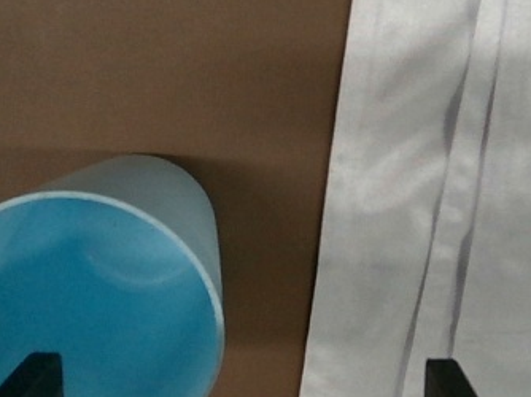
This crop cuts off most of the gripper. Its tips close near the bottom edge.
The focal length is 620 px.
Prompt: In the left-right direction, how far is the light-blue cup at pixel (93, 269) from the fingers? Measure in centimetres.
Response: I need to move sideways to line up with the light-blue cup at pixel (93, 269), and the move is 6.3cm to the left.

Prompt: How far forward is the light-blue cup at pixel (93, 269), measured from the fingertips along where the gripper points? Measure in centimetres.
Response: The remaining forward travel before the fingers are even with the light-blue cup at pixel (93, 269) is 7.4cm.

